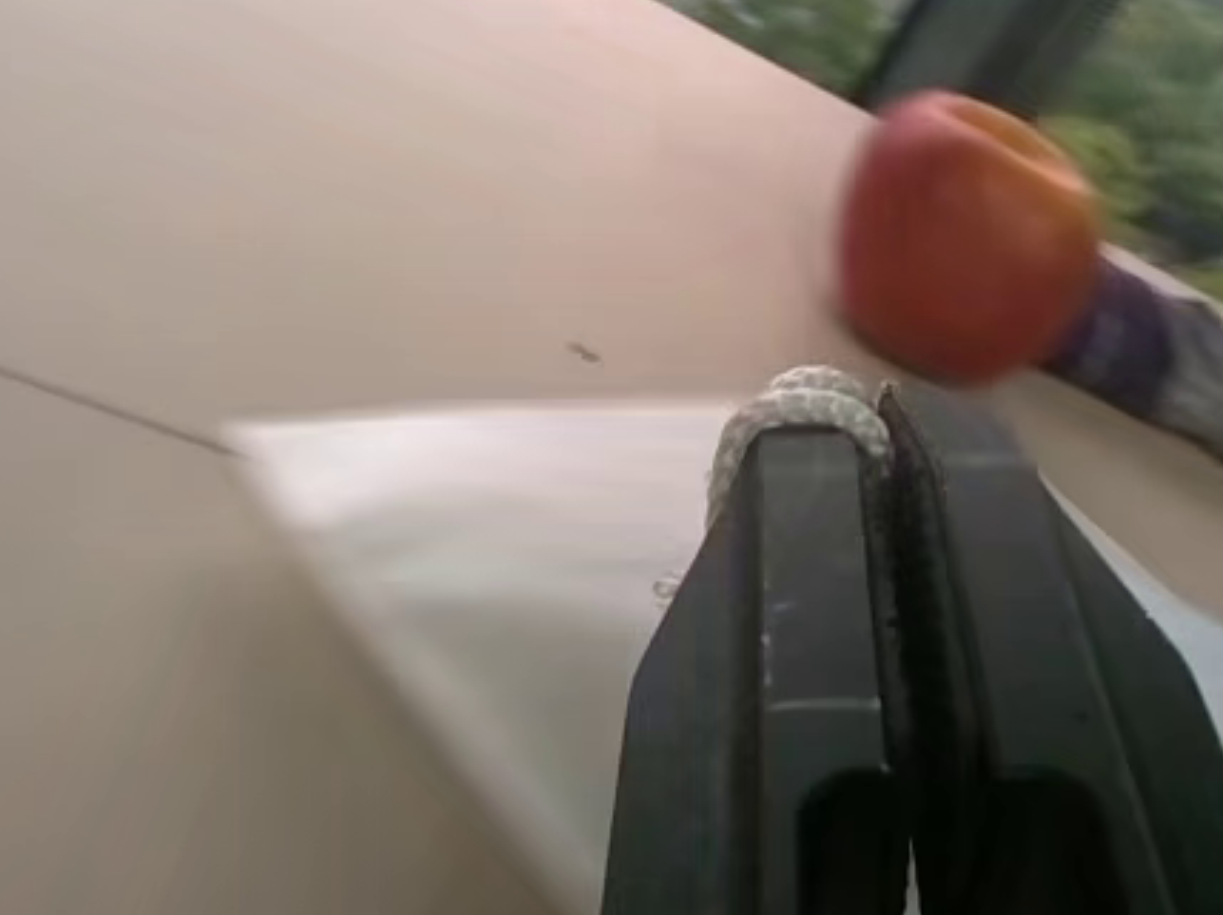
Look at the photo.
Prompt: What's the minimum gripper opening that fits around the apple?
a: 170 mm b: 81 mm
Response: b

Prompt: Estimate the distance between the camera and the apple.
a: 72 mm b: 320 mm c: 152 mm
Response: b

